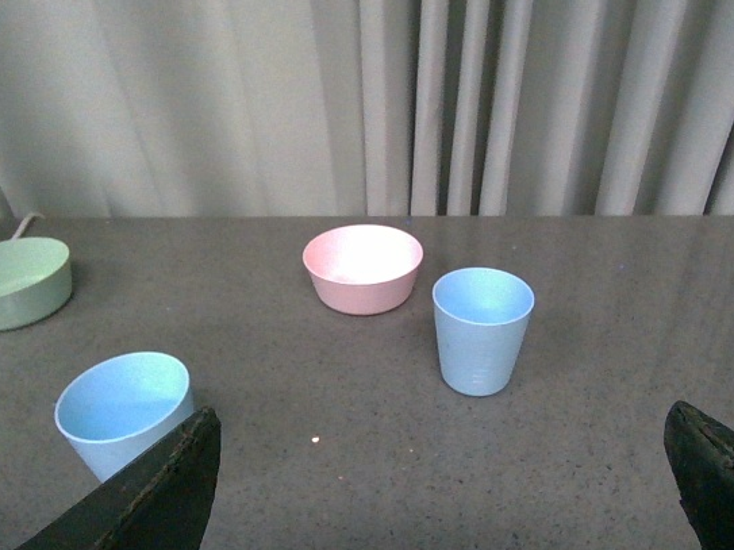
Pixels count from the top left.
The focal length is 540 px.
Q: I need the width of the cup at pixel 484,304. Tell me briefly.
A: Approximately 6.4 centimeters.
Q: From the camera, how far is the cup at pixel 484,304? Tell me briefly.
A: 44.7 centimeters, roughly.
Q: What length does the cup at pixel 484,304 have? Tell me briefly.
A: Looks like 10.3 centimeters.
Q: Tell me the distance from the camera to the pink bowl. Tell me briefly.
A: Estimated at 59.5 centimeters.
